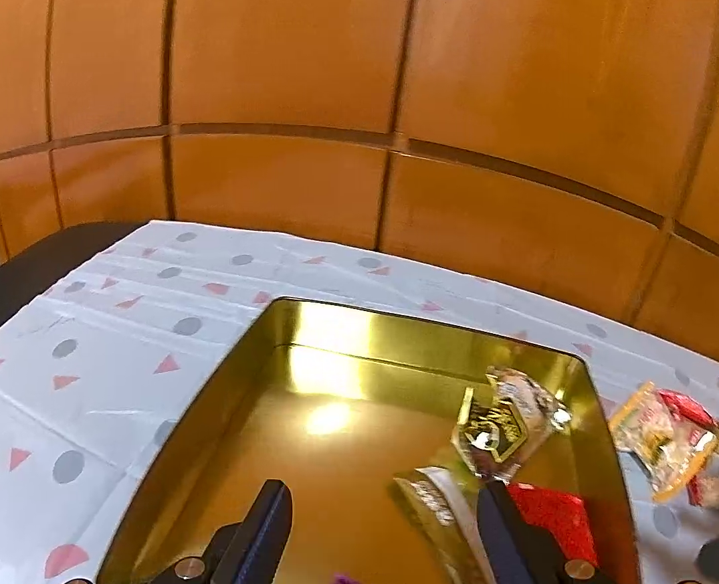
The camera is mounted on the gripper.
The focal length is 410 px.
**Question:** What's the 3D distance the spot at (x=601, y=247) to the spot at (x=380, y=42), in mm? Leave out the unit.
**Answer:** 392

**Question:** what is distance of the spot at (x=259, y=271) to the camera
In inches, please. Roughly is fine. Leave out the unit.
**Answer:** 19

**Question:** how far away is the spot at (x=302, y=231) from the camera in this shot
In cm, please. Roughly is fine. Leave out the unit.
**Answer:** 61

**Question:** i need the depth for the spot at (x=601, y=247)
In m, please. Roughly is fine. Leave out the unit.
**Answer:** 0.48

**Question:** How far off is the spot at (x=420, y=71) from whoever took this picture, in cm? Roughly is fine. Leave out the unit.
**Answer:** 46

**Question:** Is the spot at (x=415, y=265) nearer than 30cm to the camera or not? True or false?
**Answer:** false

